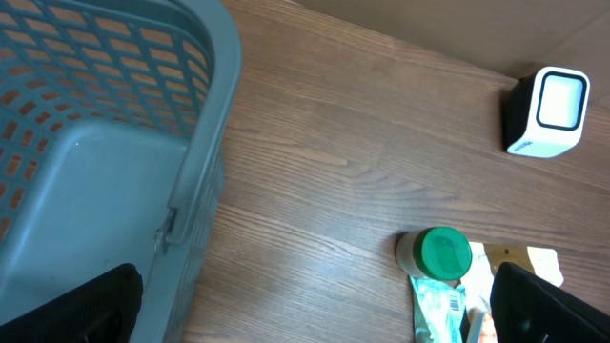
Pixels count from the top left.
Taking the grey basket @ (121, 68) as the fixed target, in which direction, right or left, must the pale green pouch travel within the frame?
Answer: left
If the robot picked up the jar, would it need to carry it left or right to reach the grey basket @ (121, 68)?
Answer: left
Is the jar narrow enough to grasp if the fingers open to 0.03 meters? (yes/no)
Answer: no
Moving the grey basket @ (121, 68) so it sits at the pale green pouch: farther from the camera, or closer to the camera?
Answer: farther
